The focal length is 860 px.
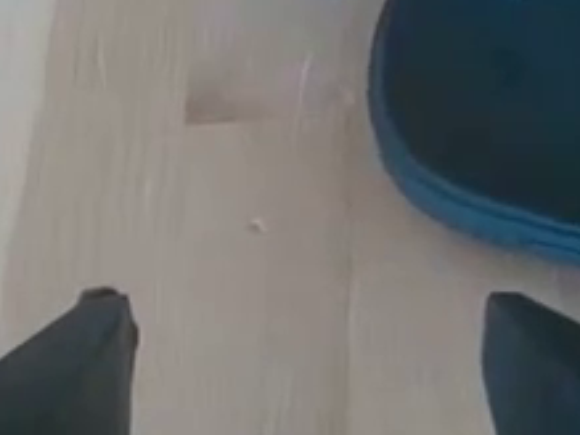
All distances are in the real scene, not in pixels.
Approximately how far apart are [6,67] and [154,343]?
103mm

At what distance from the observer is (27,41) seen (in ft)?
0.855

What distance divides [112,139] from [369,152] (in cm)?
7.3

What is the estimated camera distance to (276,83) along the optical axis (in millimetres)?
235

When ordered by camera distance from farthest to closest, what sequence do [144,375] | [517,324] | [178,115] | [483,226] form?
[178,115]
[144,375]
[483,226]
[517,324]

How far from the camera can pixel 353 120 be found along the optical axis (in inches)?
8.87

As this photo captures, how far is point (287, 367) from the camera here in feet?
0.676

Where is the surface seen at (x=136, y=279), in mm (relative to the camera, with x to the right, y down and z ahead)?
(-40, 16, 224)

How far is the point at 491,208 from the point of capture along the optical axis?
0.190 meters

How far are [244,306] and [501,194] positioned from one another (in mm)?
67

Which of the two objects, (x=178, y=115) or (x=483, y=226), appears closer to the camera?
(x=483, y=226)

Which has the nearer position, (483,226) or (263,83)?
(483,226)

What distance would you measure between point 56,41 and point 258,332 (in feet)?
0.371

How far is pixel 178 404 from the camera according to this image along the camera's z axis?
209 millimetres

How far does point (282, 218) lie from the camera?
22.0 centimetres

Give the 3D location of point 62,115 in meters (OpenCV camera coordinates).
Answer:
(-0.066, -0.030, 0.248)

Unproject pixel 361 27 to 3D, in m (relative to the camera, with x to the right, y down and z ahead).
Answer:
(0.019, -0.051, 0.235)

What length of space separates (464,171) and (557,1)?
0.150ft

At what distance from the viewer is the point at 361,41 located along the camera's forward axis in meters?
0.233

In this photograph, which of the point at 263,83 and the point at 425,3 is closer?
the point at 425,3

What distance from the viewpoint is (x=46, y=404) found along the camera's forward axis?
0.232 ft

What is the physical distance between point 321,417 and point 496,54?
0.092 m

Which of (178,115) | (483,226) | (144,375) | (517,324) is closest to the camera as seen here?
(517,324)
